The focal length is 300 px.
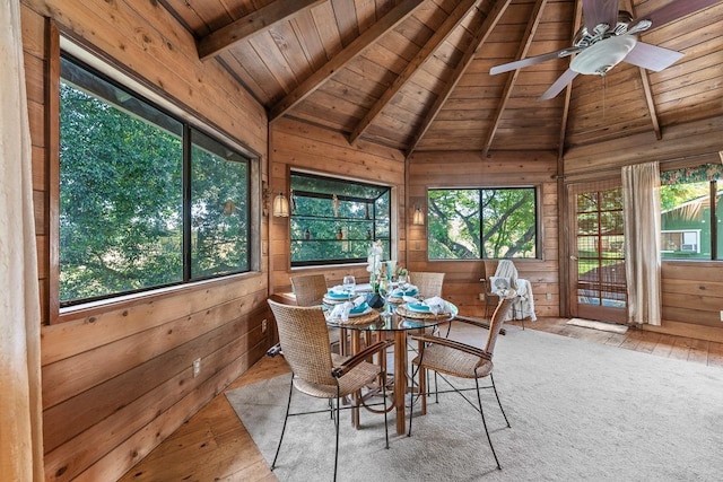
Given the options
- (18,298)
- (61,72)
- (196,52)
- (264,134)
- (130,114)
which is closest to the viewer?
(18,298)

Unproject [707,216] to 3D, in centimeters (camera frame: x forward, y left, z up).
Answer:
(368, -426, 31)

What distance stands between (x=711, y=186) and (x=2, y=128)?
19.8 feet

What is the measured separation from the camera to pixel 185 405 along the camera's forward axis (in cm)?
209

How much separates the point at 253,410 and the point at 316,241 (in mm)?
2162

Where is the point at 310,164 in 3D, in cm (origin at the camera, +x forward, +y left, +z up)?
(378, 65, 97)

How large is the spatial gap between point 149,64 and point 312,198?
2.27 metres

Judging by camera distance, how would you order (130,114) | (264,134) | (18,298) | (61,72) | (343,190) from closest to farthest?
(18,298), (61,72), (130,114), (264,134), (343,190)

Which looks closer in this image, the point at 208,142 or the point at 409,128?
the point at 208,142

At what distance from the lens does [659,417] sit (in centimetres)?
207

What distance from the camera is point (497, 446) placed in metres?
1.81

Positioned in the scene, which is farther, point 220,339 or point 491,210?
point 491,210

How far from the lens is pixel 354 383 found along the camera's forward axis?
1704 mm

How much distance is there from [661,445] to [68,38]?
384 centimetres

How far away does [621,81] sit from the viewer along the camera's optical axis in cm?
370

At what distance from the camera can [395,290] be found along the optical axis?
2.54 m

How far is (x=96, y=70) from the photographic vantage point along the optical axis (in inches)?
63.4

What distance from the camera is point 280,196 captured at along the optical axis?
3.33m

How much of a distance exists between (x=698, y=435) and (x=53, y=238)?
3.72 m

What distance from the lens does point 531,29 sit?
9.80 ft

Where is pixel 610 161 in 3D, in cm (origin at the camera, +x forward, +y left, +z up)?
(430, -359, 114)

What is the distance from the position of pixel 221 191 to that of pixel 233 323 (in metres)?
1.20

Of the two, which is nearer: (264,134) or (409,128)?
(264,134)
